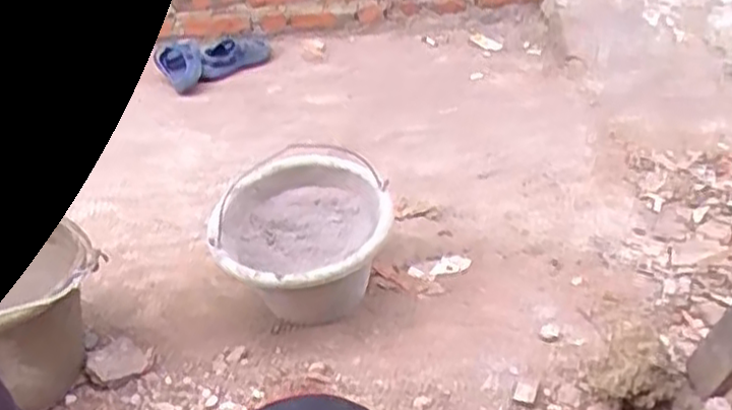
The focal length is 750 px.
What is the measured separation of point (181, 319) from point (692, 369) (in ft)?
2.361

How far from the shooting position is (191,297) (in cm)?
117.5

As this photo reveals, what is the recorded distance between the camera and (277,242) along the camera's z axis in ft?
3.749

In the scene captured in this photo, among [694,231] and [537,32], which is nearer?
[694,231]

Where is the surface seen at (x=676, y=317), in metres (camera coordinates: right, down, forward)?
(0.451, 0.163, 1.092)

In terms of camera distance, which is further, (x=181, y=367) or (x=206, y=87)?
(x=206, y=87)

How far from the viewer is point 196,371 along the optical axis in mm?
1063

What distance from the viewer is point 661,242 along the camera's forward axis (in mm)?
1219

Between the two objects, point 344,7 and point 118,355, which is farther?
point 344,7

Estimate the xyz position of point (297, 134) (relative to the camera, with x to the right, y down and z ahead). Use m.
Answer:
(-0.131, -0.135, 1.440)

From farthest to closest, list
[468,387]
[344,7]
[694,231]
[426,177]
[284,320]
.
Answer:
1. [344,7]
2. [426,177]
3. [694,231]
4. [284,320]
5. [468,387]

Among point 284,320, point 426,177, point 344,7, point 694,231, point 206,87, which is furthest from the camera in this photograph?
point 344,7

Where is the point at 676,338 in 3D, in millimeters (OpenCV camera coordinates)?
(444, 191, 1075)

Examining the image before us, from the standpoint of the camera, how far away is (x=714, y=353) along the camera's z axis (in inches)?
35.54

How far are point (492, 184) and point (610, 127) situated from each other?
299 millimetres

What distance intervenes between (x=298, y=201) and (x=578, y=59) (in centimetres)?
74.8

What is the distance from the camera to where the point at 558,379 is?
1013 mm

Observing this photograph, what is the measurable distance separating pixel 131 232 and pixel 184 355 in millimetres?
298

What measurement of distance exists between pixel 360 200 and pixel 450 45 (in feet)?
2.796

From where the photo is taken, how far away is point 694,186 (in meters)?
1.322

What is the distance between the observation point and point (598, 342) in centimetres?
104.8

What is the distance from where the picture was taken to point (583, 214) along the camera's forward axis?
1254 millimetres

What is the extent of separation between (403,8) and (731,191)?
0.847 meters
